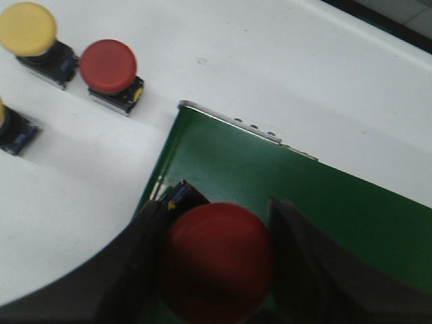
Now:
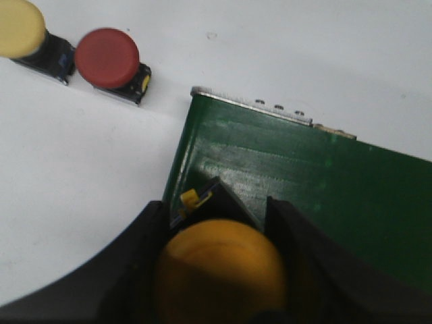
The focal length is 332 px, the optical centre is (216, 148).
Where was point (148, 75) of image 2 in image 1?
[141, 88]
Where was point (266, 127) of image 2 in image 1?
[241, 143]
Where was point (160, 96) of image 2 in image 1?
[149, 109]
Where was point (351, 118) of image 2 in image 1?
[317, 148]
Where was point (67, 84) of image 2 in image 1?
[64, 88]
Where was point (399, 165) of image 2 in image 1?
[353, 189]
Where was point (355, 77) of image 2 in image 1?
[323, 113]
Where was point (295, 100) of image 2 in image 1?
[269, 125]
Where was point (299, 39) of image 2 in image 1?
[277, 75]
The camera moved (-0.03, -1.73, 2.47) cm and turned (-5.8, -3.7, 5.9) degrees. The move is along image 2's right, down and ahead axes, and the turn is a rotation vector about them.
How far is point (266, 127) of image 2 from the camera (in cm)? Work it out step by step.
Match in image 1: (241, 143)
Lens distortion: small
Corrected for the turn = (241, 143) rotated by (5.8, 3.7, -5.9) degrees = (261, 105)
Parallax in y = 105 - 127 = -22 px
Pixels from centre = 105 - 148 = -43 px
Depth = (focal length × move down - pixels from centre × move ahead) / parallax = (332 × (-1.73) - (-43) × 2.47) / (-22) = (-574.36 - (-106.21)) / (-22) = -468.15 / (-22) = 21.3 cm
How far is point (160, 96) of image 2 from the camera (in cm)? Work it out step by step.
Match in image 1: (149, 109)
Lens distortion: small
Corrected for the turn = (149, 109) rotated by (5.8, 3.7, -5.9) degrees = (165, 81)
Parallax in y = 81 - 96 = -15 px
Pixels from centre = 81 - 148 = -67 px
Depth = (focal length × move down - pixels from centre × move ahead) / parallax = (332 × (-1.73) - (-67) × 2.47) / (-15) = (-574.36 - (-165.49)) / (-15) = -408.87 / (-15) = 27.3 cm
